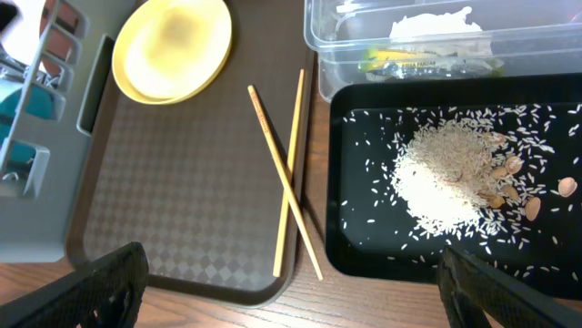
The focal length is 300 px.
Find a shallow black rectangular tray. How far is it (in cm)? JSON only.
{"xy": [365, 242], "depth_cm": 29.7}
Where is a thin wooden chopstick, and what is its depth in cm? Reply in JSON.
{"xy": [279, 165], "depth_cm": 33.2}
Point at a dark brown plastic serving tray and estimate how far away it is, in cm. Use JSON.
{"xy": [180, 189], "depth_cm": 36.4}
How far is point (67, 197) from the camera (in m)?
0.38
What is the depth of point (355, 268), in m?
0.29
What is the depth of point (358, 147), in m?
0.32
